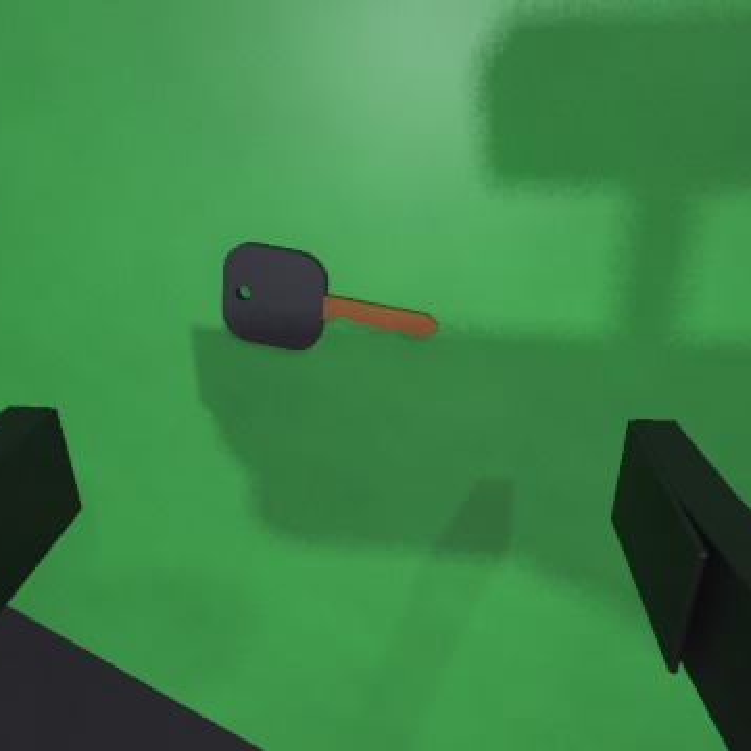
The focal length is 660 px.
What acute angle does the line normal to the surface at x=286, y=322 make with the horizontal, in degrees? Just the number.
90
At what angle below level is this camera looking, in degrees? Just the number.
63
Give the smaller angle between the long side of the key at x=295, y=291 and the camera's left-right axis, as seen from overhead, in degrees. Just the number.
7
